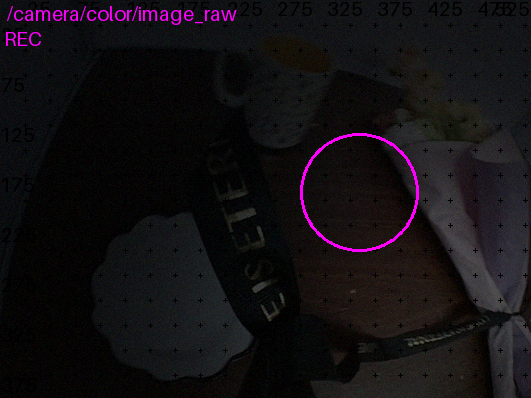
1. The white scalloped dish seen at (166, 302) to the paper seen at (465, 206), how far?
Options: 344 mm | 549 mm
344 mm
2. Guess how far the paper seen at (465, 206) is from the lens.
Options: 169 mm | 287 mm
287 mm
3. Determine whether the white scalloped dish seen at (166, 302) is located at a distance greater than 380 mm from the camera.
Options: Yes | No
No
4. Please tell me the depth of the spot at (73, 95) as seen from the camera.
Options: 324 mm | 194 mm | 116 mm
324 mm
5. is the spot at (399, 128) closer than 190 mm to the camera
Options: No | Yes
No
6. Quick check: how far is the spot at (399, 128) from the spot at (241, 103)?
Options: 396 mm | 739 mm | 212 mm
212 mm
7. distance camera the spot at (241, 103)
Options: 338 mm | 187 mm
338 mm
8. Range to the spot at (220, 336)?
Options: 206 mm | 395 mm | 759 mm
206 mm
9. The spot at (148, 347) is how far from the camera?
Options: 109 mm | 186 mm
186 mm
